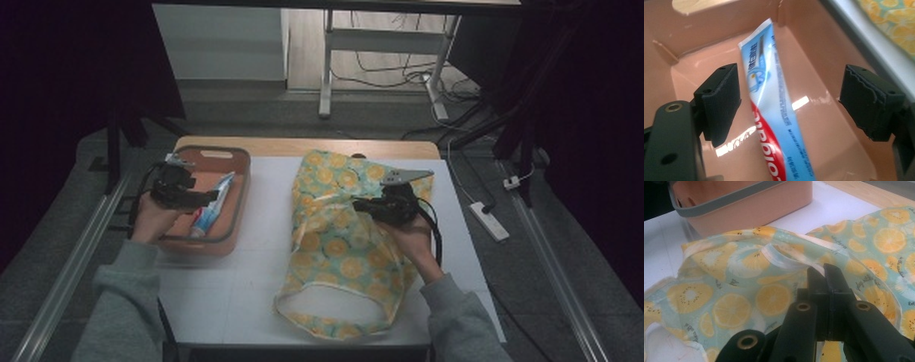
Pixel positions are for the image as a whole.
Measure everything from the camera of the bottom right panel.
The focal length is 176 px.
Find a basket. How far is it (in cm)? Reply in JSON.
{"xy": [757, 208], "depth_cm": 32.6}
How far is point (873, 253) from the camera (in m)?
0.272
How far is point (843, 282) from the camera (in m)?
0.089
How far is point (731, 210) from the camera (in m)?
0.300
